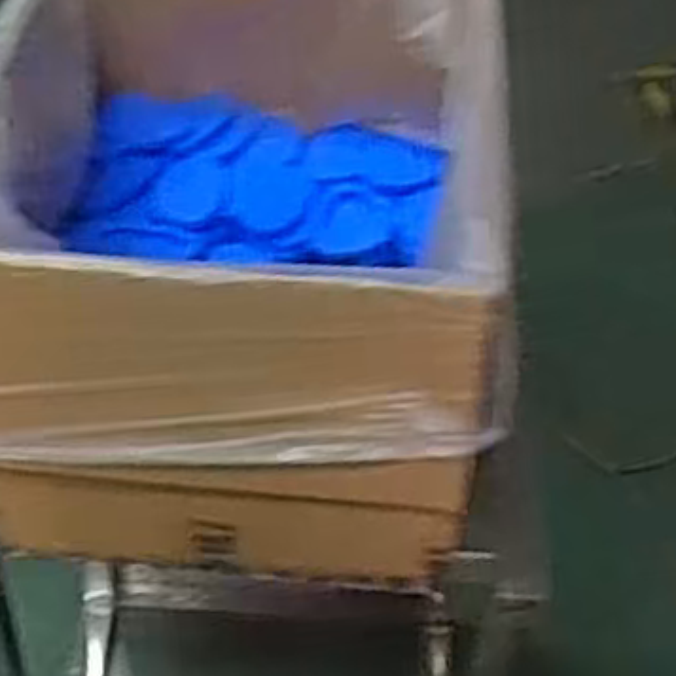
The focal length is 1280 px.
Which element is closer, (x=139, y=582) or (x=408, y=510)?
(x=408, y=510)

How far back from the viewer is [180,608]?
1.716m

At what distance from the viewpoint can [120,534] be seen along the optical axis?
0.956m

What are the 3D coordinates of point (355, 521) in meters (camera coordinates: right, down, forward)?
(0.012, 0.135, 0.936)

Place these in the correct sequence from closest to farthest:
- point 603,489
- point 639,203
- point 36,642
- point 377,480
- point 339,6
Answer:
1. point 377,480
2. point 339,6
3. point 36,642
4. point 603,489
5. point 639,203

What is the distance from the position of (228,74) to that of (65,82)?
178mm

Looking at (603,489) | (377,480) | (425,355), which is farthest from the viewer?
(603,489)

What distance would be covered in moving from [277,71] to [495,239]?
0.487m

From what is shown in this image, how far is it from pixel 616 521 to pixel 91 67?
1072 millimetres

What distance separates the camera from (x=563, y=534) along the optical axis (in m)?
1.869

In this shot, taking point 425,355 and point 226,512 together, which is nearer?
point 425,355

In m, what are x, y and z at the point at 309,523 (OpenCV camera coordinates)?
(-0.021, 0.137, 0.939)

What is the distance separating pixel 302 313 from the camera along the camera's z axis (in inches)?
32.11

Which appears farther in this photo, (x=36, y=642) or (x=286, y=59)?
(x=36, y=642)

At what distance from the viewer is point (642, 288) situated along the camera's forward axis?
9.098ft

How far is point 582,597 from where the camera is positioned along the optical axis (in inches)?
72.54

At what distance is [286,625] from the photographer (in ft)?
5.444

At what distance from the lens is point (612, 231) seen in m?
2.792

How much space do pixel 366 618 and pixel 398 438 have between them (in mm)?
819

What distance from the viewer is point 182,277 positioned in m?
0.794

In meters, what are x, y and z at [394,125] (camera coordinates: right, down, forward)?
(0.050, -0.192, 1.200)

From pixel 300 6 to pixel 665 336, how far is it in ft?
5.697

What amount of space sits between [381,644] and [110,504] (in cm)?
73.4
